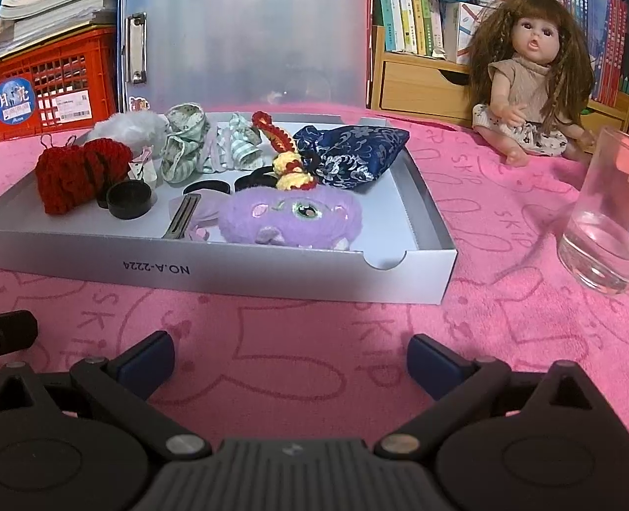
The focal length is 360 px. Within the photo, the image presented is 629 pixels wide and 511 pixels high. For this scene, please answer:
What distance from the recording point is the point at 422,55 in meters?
0.501

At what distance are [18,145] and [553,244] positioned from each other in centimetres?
65.9

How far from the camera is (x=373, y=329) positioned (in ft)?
0.569

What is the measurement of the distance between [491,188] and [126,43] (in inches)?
18.32

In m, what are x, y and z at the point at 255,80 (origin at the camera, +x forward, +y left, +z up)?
(0.445, 0.075, 0.232)

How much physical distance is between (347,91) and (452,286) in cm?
34.5

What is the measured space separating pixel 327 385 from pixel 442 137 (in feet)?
1.193

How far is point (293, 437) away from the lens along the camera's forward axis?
0.128 m

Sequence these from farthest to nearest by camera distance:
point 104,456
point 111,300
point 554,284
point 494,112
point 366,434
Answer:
point 494,112, point 554,284, point 111,300, point 366,434, point 104,456

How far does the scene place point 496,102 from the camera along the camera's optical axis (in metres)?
0.378

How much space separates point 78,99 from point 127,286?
1.355 feet

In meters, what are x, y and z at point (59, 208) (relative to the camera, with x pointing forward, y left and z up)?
(0.231, 0.193, 0.035)

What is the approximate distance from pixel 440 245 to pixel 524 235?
0.120 meters

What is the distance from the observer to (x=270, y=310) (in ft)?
0.588

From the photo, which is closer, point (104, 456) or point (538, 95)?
point (104, 456)

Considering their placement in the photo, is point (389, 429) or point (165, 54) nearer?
point (389, 429)

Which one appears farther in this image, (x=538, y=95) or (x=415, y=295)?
(x=538, y=95)

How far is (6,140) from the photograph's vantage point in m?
0.423

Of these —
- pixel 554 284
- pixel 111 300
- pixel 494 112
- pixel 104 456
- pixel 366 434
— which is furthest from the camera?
pixel 494 112

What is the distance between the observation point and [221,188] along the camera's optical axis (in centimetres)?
25.5

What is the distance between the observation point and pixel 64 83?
1.307 ft

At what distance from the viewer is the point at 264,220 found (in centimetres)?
18.3

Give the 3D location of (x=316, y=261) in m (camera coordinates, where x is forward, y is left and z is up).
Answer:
(0.169, -0.001, -0.003)
